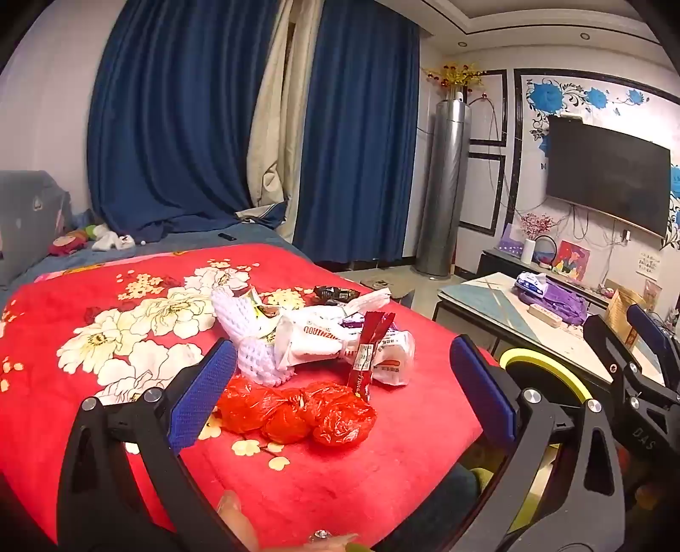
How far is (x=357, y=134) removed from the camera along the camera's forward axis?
192.9 cm

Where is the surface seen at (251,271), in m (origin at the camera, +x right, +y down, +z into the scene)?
(-0.198, 0.002, 0.568)

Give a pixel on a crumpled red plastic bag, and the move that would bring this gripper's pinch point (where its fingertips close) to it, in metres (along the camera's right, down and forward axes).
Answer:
(298,414), offset (-0.034, 0.084, 0.060)

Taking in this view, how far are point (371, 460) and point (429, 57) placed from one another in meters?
3.222

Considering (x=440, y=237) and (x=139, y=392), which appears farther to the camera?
(x=440, y=237)

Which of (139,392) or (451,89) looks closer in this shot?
(139,392)

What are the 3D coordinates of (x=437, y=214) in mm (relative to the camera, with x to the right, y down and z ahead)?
(926, -535, 2334)

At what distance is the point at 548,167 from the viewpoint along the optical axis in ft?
5.101

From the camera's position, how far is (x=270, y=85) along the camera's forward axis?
54.82 inches

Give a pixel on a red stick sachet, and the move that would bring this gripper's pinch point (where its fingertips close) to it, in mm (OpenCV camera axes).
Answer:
(370, 353), offset (30, 45, 114)

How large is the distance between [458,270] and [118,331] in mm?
2823

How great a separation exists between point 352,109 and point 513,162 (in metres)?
1.542

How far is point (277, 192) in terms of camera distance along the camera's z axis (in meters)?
1.661

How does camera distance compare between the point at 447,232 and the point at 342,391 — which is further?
the point at 447,232

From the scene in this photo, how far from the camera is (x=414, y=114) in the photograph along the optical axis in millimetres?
2061

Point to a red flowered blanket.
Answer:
[85,340]

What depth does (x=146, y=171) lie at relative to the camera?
117.6 centimetres

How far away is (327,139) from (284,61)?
0.732m

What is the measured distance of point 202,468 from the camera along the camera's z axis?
0.472 feet

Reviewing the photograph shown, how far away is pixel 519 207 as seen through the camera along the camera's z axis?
1.933 m
